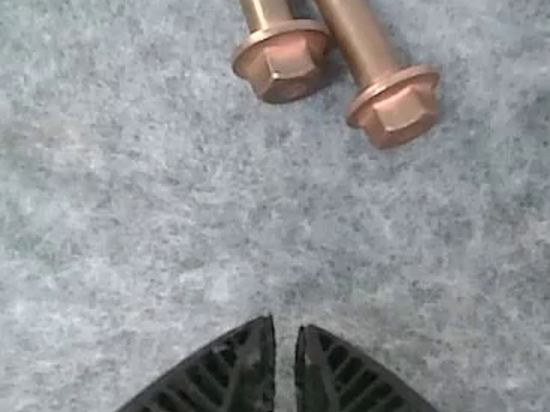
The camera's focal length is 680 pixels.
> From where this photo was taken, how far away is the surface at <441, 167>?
I'd say 13.7 cm.
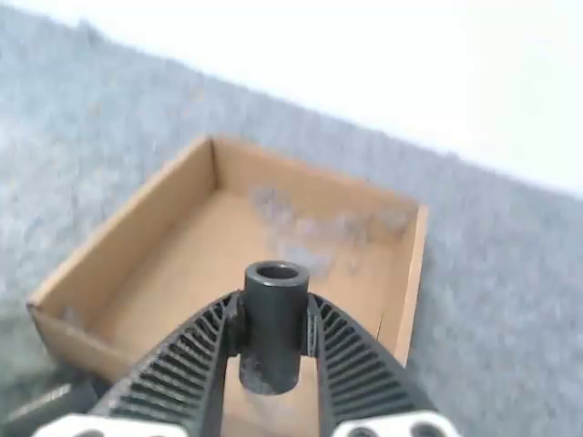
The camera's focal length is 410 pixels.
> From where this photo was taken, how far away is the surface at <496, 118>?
I'd say 37.8 cm.
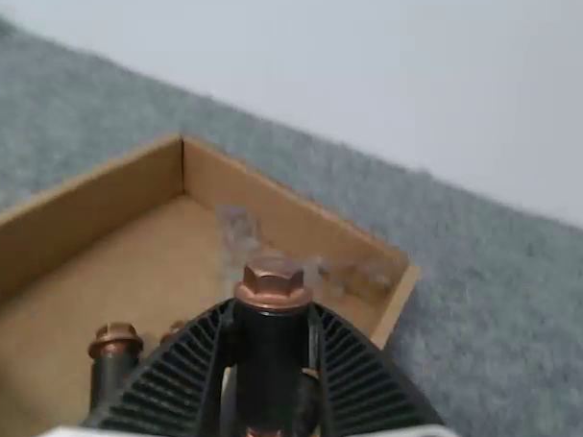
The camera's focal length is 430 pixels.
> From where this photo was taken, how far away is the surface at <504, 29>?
I'd say 30.1 cm.
